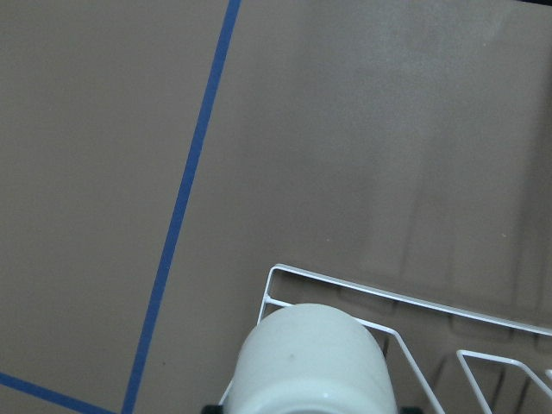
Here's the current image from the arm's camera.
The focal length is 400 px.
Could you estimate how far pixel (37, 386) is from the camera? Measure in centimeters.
Pixel (37, 386) sits about 34.4cm away.
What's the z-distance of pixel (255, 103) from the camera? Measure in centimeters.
Around 32.9cm.
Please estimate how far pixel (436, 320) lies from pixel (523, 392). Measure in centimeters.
~8.0cm
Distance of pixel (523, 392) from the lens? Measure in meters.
Looks like 0.293m.
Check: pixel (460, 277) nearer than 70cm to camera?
Yes.
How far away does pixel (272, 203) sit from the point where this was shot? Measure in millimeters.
About 324mm from the camera.
